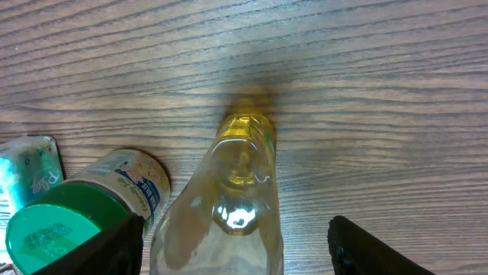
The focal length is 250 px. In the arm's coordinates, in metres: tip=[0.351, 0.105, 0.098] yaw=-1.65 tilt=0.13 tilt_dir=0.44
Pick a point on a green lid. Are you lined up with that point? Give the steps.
Green lid: at (77, 210)
Where the gripper would land: (250, 139)
Error right in the picture: about -0.089 m
Error up in the picture: about -0.015 m
Picture right, in the arm's axes = (cos(yaw), sin(yaw)) = (cos(-1.65), sin(-1.65)) = (-0.079, -0.997)
Picture up, in the arm's axes = (-sin(yaw), cos(yaw)) = (0.997, -0.079)
Move = error right * picture right + error up * picture up = -0.089 * (-0.079, -0.997) + (-0.015) * (0.997, -0.079) = (-0.008, 0.090) m
Target = tip + move = (0.351, 0.105) + (-0.008, 0.090) = (0.343, 0.195) m
Length of the move = sqrt((-0.008)^2 + 0.090^2) = 0.090 m
Lined up (within 0.02 m)? 0.090 >= 0.02, so no
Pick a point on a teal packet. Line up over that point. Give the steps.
Teal packet: at (31, 172)
Where the gripper would land: (250, 139)
Error right in the picture: about -0.165 m
Error up in the picture: about -0.022 m
Picture right, in the arm's axes = (cos(yaw), sin(yaw)) = (cos(-1.65), sin(-1.65)) = (-0.079, -0.997)
Picture up, in the arm's axes = (-sin(yaw), cos(yaw)) = (0.997, -0.079)
Move = error right * picture right + error up * picture up = -0.165 * (-0.079, -0.997) + (-0.022) * (0.997, -0.079) = (-0.009, 0.166) m
Target = tip + move = (0.351, 0.105) + (-0.009, 0.166) = (0.342, 0.271) m
Length of the move = sqrt((-0.009)^2 + 0.166^2) = 0.166 m
Lined up before the move (within 0.02 m)? 0.166 >= 0.02, so no
